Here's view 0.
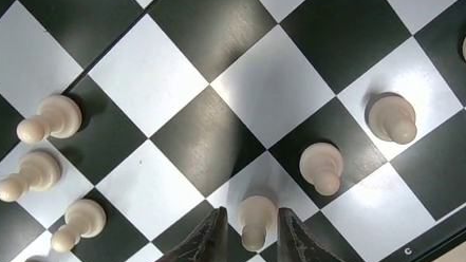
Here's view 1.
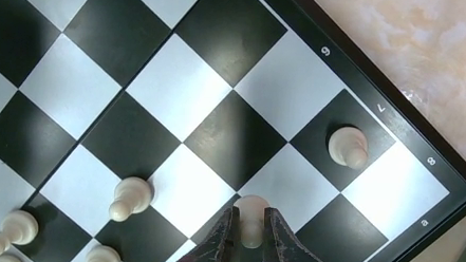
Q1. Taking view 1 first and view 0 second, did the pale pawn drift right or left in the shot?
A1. Left.

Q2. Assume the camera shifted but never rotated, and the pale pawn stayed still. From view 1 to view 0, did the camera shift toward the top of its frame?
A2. No.

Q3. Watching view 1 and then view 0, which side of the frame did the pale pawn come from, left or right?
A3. Right.

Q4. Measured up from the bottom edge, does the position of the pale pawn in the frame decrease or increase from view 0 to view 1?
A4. Decrease.

